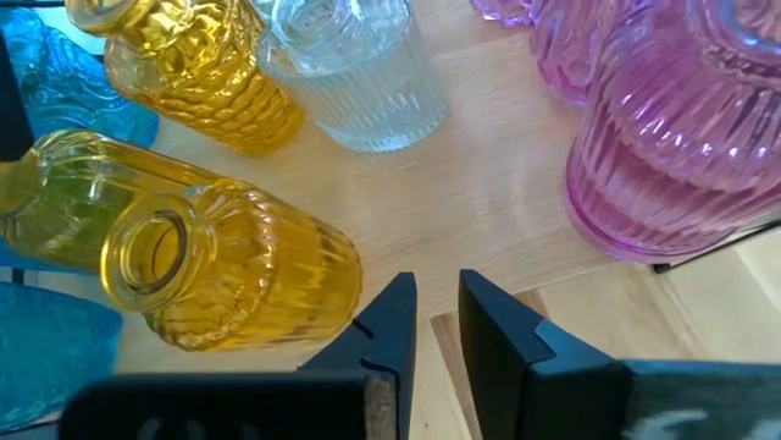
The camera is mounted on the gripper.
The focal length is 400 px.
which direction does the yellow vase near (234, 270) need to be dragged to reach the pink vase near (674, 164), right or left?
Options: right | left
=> right
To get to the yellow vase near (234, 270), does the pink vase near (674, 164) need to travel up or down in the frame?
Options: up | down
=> down
